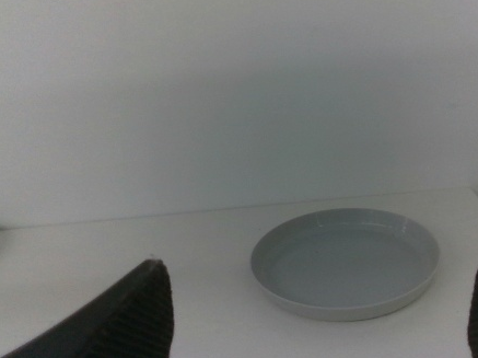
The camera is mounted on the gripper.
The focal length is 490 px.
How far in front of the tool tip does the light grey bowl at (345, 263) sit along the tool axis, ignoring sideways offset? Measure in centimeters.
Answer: Around 34.3 cm
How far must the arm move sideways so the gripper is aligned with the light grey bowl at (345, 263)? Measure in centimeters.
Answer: 4.5 cm right
